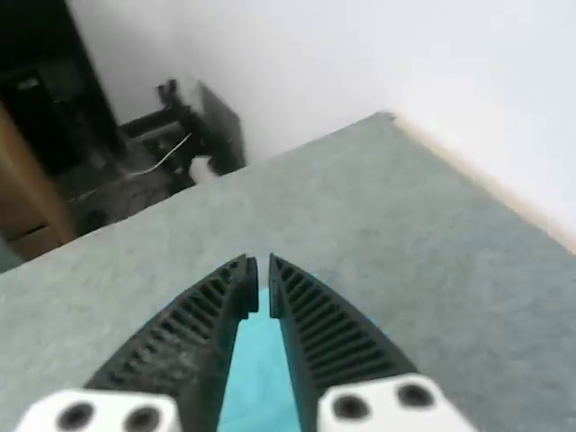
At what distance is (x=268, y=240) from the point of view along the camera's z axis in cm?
44.4

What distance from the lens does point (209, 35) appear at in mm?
1106

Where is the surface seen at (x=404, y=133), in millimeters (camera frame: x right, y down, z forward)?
(160, -102, 540)

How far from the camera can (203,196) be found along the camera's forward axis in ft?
1.62

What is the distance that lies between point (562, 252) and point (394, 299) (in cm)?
17.6

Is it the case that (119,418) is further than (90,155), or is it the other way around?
(90,155)

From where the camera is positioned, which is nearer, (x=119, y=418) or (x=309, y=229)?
(x=119, y=418)

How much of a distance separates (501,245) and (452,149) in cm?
14.1

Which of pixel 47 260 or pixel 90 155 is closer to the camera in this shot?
pixel 47 260

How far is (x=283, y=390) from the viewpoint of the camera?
331mm

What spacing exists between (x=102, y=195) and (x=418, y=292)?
1437 mm

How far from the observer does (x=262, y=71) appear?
906 millimetres

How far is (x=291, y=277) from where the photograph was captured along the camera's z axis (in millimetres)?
124

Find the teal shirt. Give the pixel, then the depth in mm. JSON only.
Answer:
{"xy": [256, 361], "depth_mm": 347}

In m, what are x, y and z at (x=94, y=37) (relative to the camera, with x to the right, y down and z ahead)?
(-0.705, -0.650, 1.532)

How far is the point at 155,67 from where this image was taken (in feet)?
5.41

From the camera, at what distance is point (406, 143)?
1.726 feet

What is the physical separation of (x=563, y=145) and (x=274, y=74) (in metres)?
0.60
